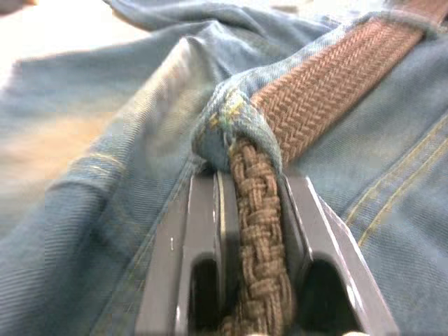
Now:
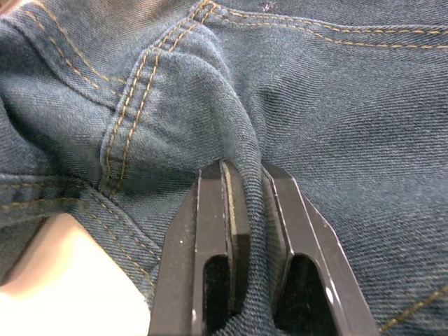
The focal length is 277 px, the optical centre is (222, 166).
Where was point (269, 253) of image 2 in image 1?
on the gripper
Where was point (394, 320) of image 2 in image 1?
out of view
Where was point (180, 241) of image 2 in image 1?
on the gripper
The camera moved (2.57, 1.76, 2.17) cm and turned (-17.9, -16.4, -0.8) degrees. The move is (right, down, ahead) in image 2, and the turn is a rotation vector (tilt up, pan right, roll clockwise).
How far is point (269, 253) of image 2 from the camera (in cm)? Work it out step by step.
In image 1: it moves with the camera, so can't triangulate
Estimated depth ≈ 6.8 cm
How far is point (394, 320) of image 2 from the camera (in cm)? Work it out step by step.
In image 1: out of view, so can't triangulate
Estimated depth ≈ 6.5 cm
